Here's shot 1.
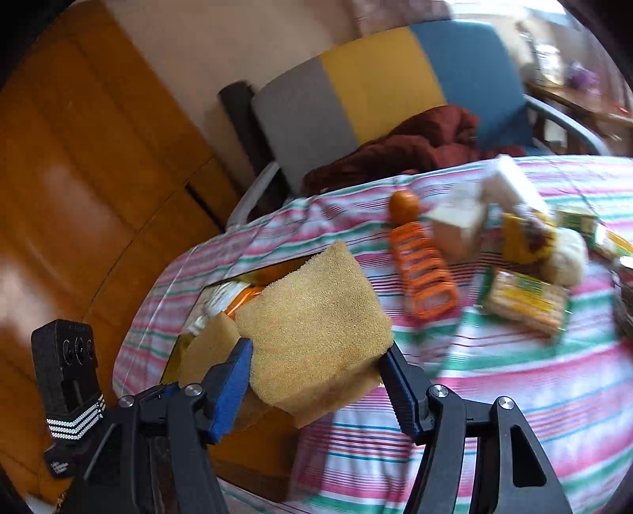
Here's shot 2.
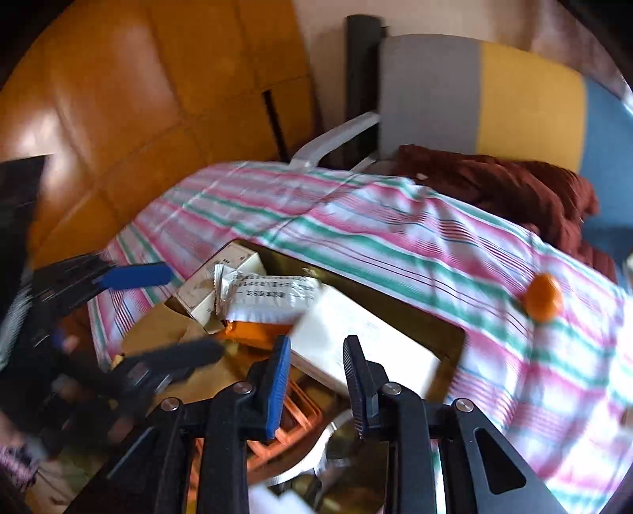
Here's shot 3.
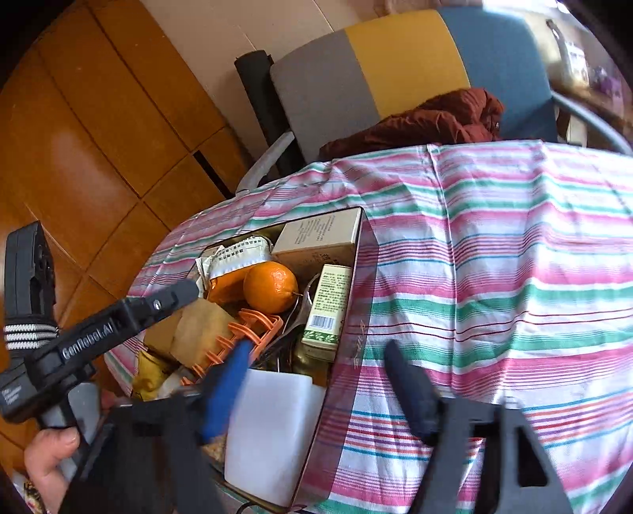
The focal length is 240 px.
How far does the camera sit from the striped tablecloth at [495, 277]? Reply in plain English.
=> Around 0.175 m.
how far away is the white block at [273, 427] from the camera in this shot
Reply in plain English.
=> Depth: 0.133 m.
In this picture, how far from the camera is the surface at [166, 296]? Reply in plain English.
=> Maybe 0.143 m.
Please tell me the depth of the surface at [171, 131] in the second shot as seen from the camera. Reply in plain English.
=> Roughly 0.617 m.
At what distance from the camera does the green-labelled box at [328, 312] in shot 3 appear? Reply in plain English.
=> Around 0.172 m.
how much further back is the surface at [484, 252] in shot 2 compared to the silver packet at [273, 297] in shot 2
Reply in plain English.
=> The surface at [484, 252] in shot 2 sits 0.036 m further back.
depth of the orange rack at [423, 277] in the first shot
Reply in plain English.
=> About 0.242 m.
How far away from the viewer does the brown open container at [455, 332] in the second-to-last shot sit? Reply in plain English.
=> It's 0.159 m away.
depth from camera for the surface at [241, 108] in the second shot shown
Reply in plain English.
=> 0.793 m, roughly.
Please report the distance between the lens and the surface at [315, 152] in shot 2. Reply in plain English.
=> The depth is 0.579 m.
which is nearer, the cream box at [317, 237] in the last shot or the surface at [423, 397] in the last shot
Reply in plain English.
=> Pretty sure it's the surface at [423, 397] in the last shot.
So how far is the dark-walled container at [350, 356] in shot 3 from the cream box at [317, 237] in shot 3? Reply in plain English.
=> About 0.120 m.
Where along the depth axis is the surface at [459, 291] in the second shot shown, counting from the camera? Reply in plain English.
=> About 0.224 m from the camera.
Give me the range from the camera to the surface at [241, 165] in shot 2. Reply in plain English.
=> Looks like 0.567 m.
